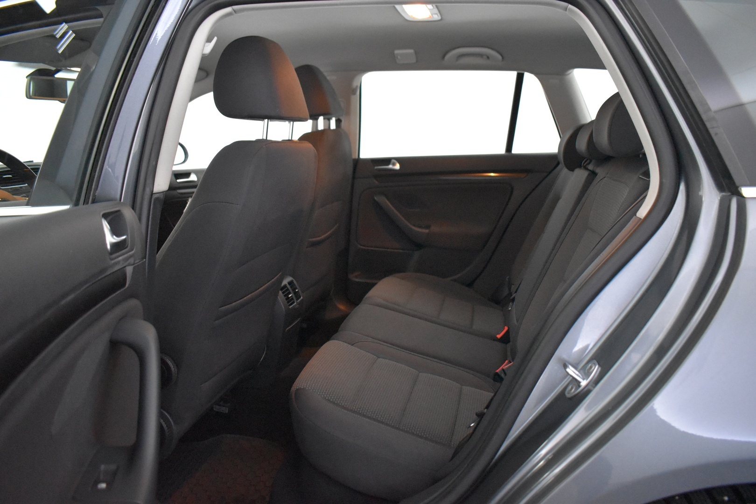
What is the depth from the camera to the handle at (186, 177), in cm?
260.8
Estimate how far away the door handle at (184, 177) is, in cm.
260.8
